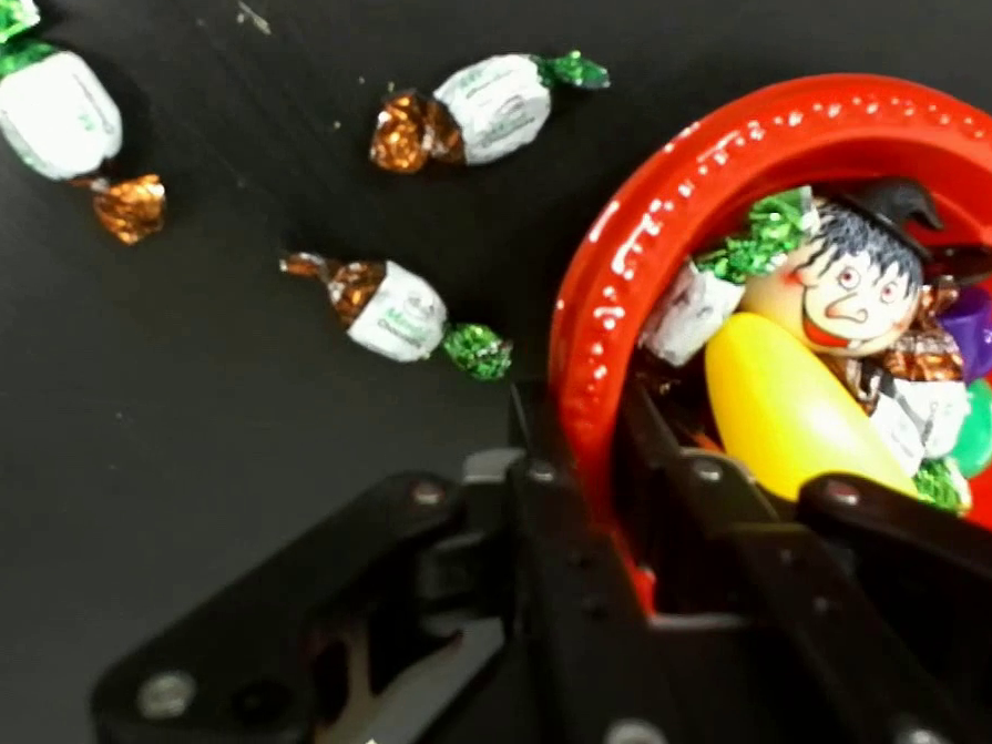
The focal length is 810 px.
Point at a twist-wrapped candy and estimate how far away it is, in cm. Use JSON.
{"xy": [49, 102], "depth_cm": 16.2}
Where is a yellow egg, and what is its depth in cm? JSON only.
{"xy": [798, 431], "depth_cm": 15.5}
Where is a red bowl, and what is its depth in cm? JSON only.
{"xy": [827, 126], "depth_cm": 15.0}
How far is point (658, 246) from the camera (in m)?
0.146
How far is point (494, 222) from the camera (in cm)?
20.8
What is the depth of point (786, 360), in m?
0.166
